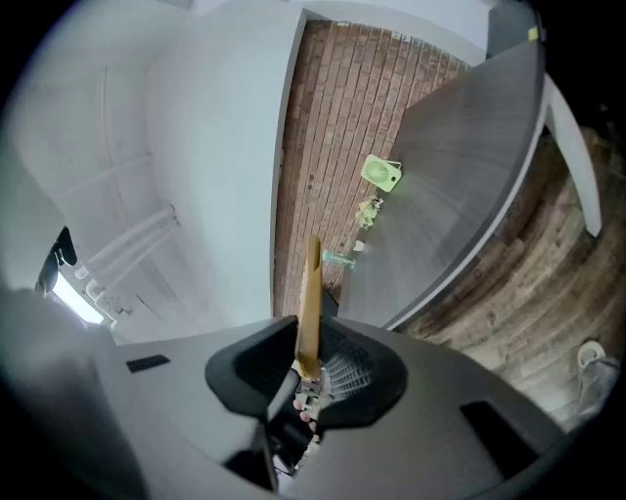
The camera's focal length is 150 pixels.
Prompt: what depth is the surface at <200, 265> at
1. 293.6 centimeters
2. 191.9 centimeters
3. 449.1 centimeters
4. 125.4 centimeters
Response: 2

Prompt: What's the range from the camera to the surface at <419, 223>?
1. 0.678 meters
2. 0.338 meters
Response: 2

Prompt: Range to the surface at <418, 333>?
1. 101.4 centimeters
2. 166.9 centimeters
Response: 1

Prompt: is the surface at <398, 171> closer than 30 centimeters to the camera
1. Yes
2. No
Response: 2

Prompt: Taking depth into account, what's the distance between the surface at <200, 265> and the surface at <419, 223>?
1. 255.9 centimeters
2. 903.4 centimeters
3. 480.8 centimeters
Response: 1

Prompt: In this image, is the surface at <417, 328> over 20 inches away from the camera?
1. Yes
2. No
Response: 1

